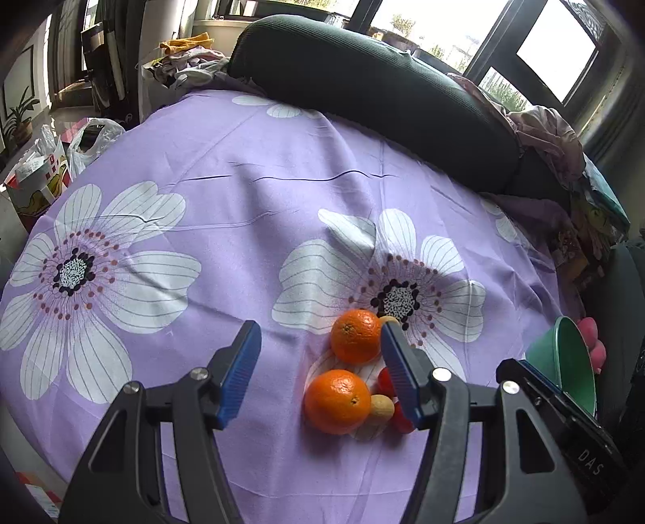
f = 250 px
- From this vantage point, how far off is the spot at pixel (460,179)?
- About 506 mm.
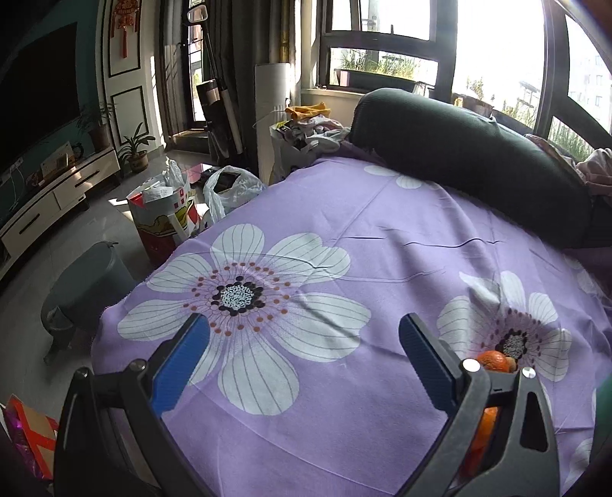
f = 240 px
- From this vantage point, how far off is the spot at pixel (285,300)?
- About 232 mm.
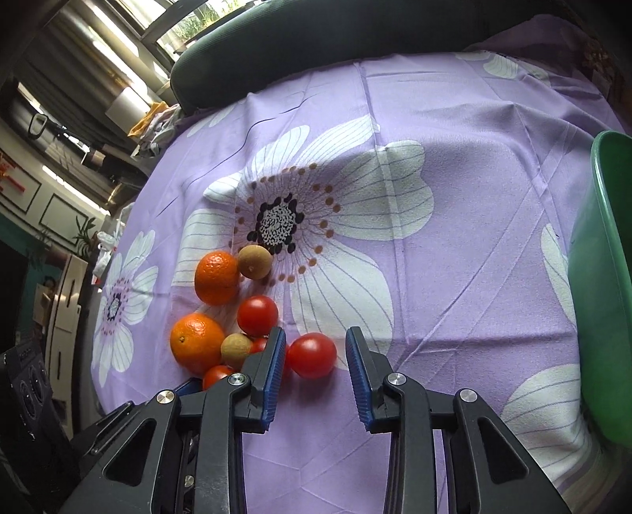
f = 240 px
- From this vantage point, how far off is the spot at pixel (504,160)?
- About 115 mm.
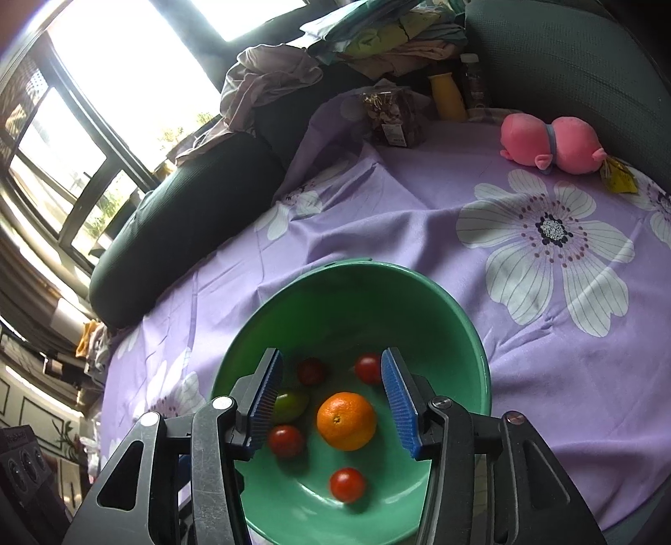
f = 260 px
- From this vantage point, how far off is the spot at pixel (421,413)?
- About 71 mm.
